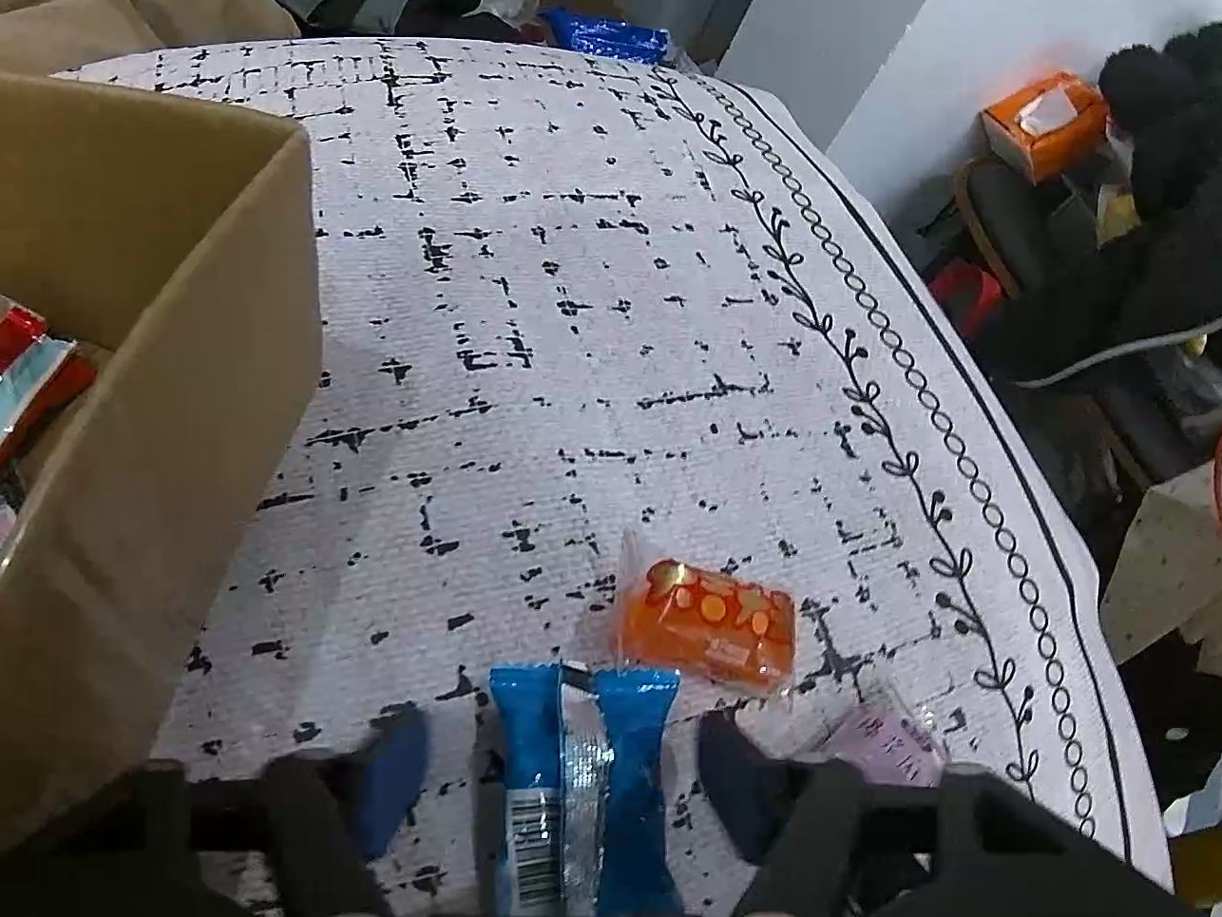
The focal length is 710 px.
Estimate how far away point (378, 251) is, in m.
0.213
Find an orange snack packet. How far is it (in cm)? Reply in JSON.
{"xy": [706, 626], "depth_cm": 16.3}
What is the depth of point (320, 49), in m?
0.248
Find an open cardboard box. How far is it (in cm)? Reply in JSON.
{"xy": [126, 455], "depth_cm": 8.5}
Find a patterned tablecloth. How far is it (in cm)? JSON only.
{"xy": [573, 303], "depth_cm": 22.7}
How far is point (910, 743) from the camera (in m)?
0.172
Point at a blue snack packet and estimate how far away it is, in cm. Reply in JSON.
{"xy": [587, 797], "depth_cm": 13.8}
